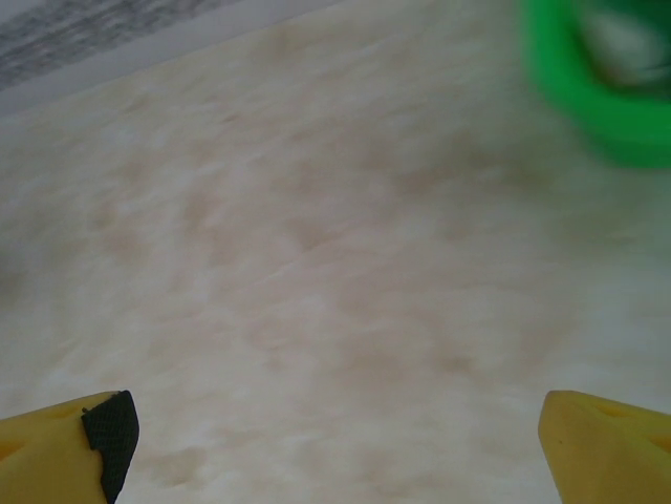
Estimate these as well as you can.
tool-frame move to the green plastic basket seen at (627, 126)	123 mm right, 47 mm up and 109 mm forward.
